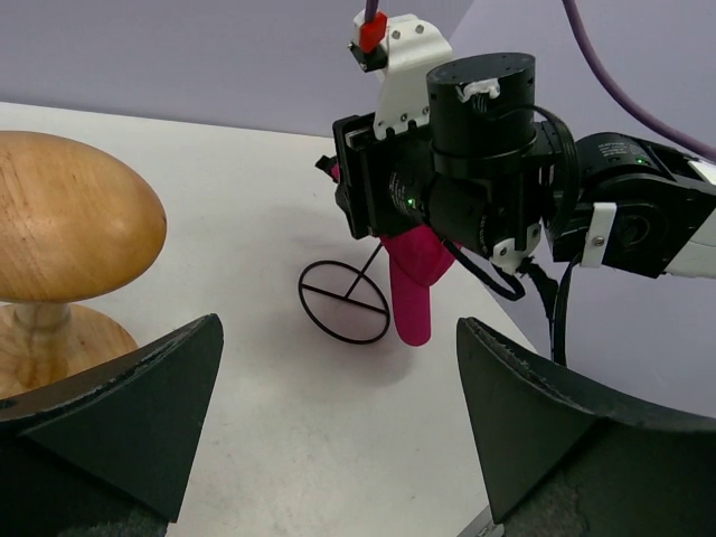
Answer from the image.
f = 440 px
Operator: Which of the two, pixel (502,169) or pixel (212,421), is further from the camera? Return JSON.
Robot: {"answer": "pixel (212,421)"}
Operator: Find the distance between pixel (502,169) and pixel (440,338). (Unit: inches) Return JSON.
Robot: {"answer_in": 18.1}
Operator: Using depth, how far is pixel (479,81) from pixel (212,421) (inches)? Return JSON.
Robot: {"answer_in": 14.5}
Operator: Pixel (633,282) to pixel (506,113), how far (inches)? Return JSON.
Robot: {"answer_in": 24.9}
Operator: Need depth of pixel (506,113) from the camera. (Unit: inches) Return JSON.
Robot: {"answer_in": 8.9}
